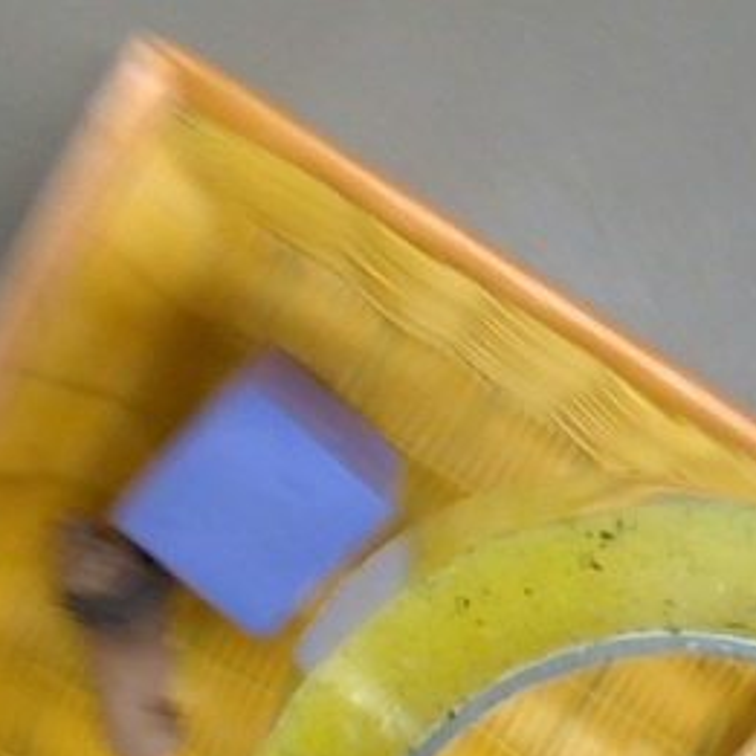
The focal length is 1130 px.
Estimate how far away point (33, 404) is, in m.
0.337
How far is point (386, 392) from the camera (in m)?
0.367
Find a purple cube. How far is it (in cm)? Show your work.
Position in the image: (267, 490)
Edge pixels: (186, 583), (342, 405)
Apparent size = √((342 − 186)² + (583 − 405)²) = 237 px
Real size ≈ 7.5 cm
Depth = focal length × real size / apparent size = 1130 × 7.5 / 237 = 35.8 cm
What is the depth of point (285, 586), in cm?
34.7
